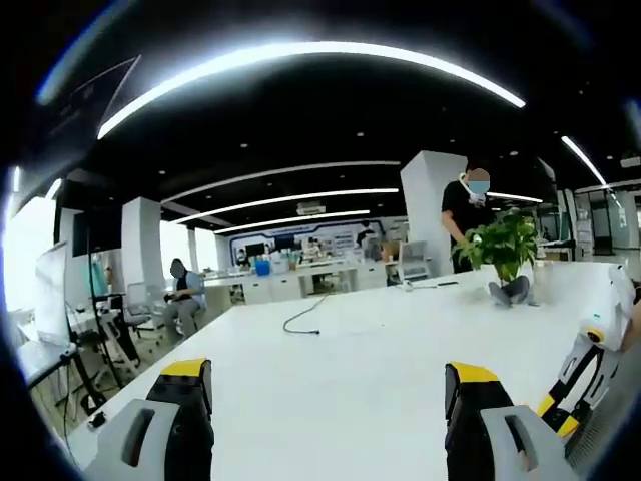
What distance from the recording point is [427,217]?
3.251 meters

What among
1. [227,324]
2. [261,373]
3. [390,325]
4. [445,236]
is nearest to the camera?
[261,373]

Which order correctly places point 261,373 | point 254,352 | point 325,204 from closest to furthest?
point 261,373
point 254,352
point 325,204

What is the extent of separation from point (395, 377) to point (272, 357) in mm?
306

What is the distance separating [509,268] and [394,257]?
2.481 meters

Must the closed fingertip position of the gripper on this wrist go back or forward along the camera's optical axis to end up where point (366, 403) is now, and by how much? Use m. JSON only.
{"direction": "forward", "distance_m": 0.157}

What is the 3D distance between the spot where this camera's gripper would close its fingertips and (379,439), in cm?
20.6

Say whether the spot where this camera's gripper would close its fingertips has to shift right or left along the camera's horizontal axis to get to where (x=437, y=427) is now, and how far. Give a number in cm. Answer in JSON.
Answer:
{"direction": "right", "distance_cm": 14.4}

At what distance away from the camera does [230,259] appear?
511.8 centimetres

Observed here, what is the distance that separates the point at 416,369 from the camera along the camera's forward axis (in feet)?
1.147

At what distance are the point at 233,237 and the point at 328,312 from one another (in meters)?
5.034

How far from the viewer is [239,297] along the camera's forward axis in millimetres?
3150

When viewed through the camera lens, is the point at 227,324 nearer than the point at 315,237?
Yes

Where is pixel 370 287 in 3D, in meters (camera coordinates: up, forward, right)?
(-0.366, 2.787, 0.523)

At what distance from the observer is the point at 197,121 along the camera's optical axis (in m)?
1.679

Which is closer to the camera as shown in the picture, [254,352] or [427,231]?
[254,352]

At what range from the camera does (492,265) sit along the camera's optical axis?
642 millimetres

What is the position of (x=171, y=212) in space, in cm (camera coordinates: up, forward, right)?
(116.5, 409.9, -396.5)

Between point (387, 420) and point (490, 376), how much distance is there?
0.236m

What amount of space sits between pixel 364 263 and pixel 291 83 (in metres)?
2.404

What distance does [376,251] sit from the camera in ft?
11.138

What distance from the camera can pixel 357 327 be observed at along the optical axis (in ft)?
2.109

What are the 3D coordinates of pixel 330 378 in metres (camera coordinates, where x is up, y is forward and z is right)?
(-0.234, 0.373, -0.002)

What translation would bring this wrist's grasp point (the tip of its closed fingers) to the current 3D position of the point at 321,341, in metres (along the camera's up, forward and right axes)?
(-0.178, 0.440, -0.025)

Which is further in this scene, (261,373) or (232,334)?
(232,334)

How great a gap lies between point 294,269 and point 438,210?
2545 mm

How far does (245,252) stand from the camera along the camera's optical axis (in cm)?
506.5
